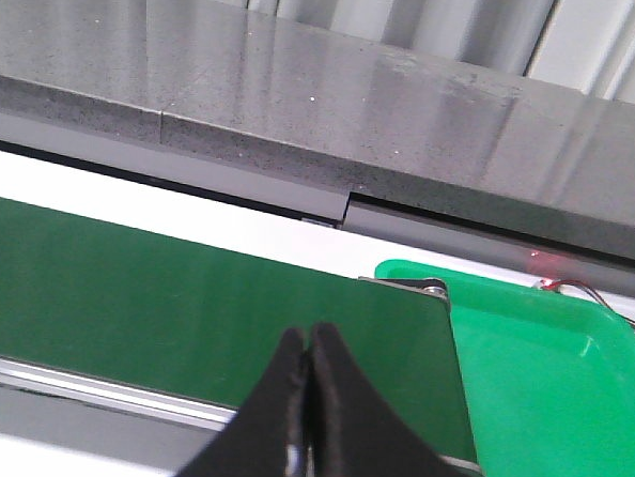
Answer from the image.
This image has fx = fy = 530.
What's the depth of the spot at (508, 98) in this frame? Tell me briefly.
The spot at (508, 98) sits about 927 millimetres away.
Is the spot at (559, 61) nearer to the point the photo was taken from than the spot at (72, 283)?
no
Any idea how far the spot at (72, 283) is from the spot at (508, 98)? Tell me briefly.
About 805 millimetres, straight-line.
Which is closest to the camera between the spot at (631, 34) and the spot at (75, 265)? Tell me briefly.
The nearer one is the spot at (75, 265).
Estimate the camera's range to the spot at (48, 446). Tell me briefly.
It's about 334 millimetres away.
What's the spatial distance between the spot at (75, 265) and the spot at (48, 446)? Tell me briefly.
The distance is about 119 millimetres.
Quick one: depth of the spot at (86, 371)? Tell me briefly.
I'd say 307 millimetres.
